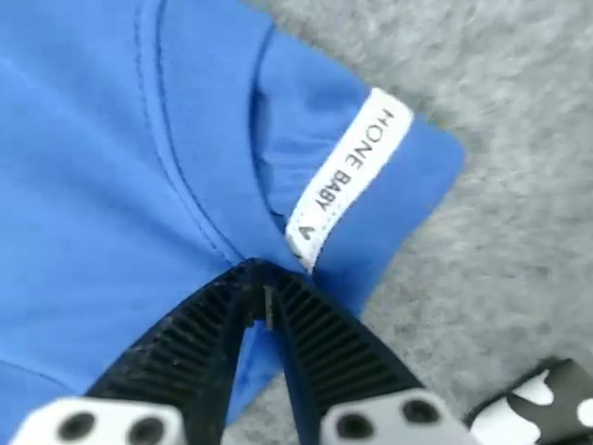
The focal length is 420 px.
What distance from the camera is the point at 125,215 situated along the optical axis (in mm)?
138

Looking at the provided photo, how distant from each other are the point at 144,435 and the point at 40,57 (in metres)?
0.106

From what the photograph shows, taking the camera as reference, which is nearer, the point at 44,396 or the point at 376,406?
the point at 376,406

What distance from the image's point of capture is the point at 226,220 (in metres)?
0.136

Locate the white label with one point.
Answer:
[348, 176]

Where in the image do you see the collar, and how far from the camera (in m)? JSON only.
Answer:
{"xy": [278, 140], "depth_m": 0.128}

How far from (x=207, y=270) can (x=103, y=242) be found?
1.39 inches

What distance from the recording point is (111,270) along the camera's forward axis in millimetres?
144

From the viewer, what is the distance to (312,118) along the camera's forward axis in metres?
0.126

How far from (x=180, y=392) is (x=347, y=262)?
0.236ft

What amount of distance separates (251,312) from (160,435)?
0.052 m

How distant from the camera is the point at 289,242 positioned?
14.0cm

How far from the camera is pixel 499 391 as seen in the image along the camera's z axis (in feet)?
0.568

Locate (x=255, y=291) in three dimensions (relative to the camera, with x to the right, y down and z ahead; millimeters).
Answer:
(-12, 20, 122)

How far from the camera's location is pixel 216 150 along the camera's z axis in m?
0.129

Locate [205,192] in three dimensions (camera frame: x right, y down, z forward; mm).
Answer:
(-29, -9, 133)

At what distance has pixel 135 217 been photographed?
138mm

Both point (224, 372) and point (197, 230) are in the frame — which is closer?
point (224, 372)

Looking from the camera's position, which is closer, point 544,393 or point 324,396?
point 324,396
